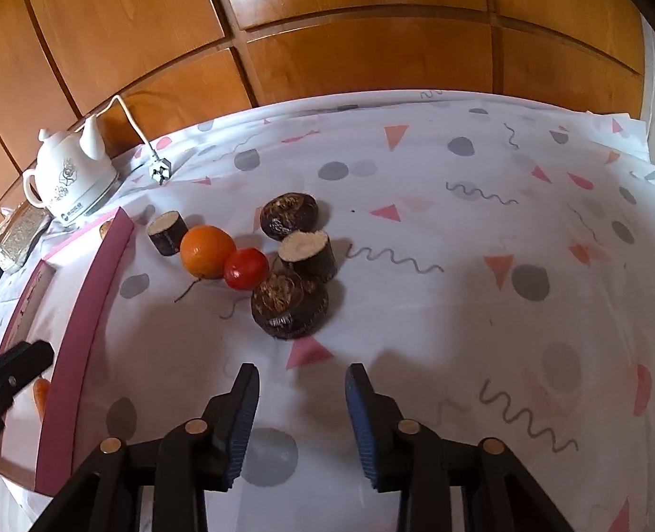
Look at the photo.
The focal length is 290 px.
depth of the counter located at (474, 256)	7.2 inches
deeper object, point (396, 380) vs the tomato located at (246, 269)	The tomato located at (246, 269)
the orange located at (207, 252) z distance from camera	7.3 inches
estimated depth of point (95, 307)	7.5 inches
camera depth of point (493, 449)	2.4 inches
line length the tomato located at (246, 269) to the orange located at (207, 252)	1.2 inches
